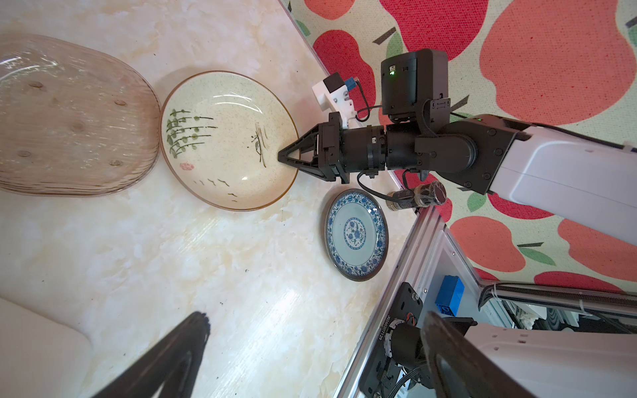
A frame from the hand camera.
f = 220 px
How far is the translucent brown plate located at (69, 117) from where the picture was taken? Answer in a sentence.
Answer: It's roughly 9.0 inches from the lens.
In the actual world, the translucent brown plate located at (69, 117) is how far from the cream plate located at (227, 138)? Answer in a sentence.
Answer: It's about 6.2 inches.
Estimate how far from the lens the spot at (378, 49) is. Tell me briefly.
Answer: Roughly 16.6 inches.
